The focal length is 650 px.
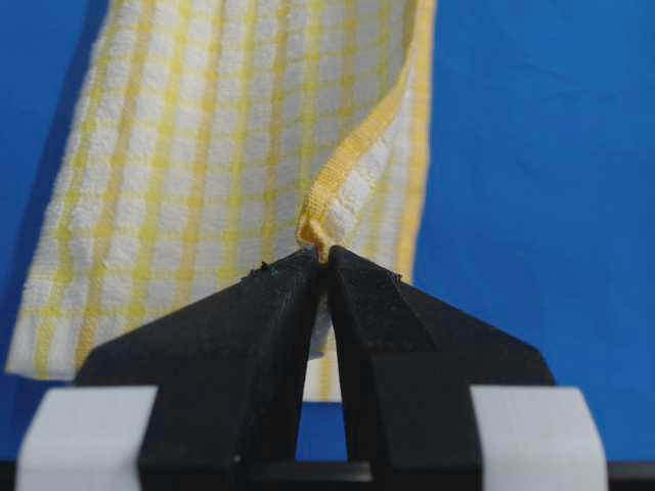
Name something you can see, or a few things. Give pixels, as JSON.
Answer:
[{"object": "yellow hem", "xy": [342, 162]}]

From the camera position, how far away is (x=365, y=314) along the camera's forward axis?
0.354 feet

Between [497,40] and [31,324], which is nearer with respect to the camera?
[31,324]

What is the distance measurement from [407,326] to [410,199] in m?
0.161

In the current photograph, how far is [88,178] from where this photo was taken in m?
0.214

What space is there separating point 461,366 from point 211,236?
0.151m

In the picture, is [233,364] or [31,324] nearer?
[233,364]

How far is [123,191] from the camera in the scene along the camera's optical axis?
217mm

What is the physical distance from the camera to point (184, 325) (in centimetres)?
9.9

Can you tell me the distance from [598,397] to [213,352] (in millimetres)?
227

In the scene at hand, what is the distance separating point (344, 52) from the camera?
10.43 inches

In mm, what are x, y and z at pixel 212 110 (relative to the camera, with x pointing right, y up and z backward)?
(-39, 49, -246)

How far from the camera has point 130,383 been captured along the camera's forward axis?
0.078 metres

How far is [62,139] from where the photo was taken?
233 mm

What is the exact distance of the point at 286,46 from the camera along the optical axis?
0.265 metres

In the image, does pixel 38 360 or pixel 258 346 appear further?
pixel 38 360

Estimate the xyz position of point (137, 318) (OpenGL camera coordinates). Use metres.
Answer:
(-0.056, -0.024, -0.205)

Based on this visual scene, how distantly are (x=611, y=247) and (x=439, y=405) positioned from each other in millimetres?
249
